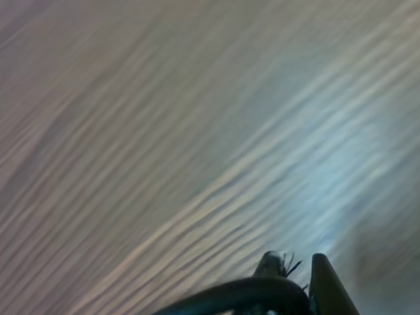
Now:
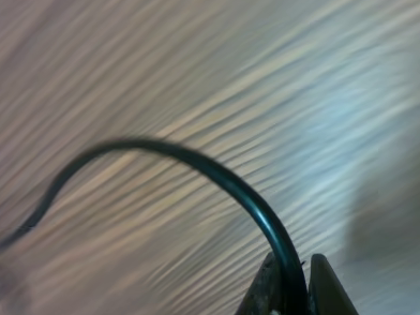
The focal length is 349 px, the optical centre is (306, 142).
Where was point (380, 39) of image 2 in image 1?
[353, 113]
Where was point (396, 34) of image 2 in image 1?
[366, 107]
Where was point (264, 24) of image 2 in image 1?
[248, 114]
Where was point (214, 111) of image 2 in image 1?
[213, 198]
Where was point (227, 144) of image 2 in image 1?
[229, 227]
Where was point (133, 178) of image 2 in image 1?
[142, 274]
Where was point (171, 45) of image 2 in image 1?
[168, 143]
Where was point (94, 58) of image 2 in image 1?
[97, 165]
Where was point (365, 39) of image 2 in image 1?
[340, 114]
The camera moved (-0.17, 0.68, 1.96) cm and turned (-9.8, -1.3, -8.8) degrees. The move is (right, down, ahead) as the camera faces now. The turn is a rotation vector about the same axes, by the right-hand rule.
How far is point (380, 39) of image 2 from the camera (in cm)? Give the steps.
Match in image 1: (353, 113)
Lens distortion: small
With the camera's turn undone = (353, 113) rotated by (9.8, 1.3, 8.8) degrees = (371, 60)
Shift in y = 60 - 39 = 21 px
Pixels from centre = 60 - 142 = -82 px
Depth = (focal length * move down - pixels from centre * move ahead) / shift = (349 * 0.68 - (-82) * 1.96) / 21 = (237.32 - (-160.72)) / 21 = 398.04 / 21 = 19.0 cm
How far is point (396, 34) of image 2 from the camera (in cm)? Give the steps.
Match in image 1: (366, 107)
Lens distortion: small
With the camera's turn undone = (366, 107) rotated by (9.8, 1.3, 8.8) degrees = (386, 56)
Shift in y = 56 - 34 = 22 px
Pixels from centre = 56 - 142 = -86 px
Depth = (focal length * move down - pixels from centre * move ahead) / shift = (349 * 0.68 - (-86) * 1.96) / 22 = (237.32 - (-168.56)) / 22 = 405.88 / 22 = 18.4 cm
